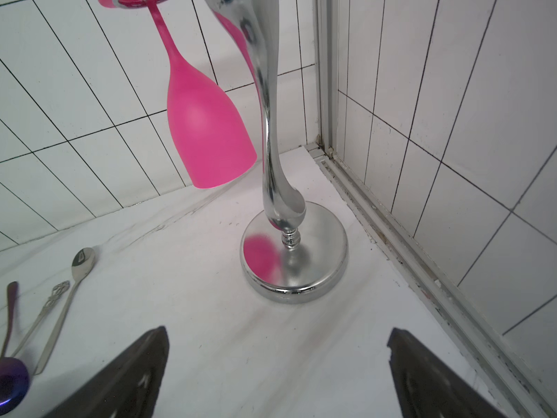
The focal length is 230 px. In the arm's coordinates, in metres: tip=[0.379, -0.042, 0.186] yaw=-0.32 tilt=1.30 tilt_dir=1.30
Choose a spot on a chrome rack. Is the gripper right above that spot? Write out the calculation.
Chrome rack: at (292, 261)
Where the gripper would land: below the image
Gap right in the image ≈ -0.008 m
Gap up in the image ≈ 0.141 m
Image right, in the arm's axes = (cos(yaw), sin(yaw)) = (cos(-0.32), sin(-0.32)) = (0.949, -0.315)
Image up, in the arm's axes = (-sin(yaw), cos(yaw)) = (0.315, 0.949)
Move = gap right · image right + gap up · image up = -0.008 · (0.949, -0.315) + 0.141 · (0.315, 0.949) = (0.037, 0.136) m
Goal = tip + move = (0.379, -0.042) + (0.037, 0.136) = (0.416, 0.094) m
Length of the move = √(0.037² + 0.136²) = 0.141 m
Lined up (within 0.02 m)? 0.141 ≥ 0.02, so no
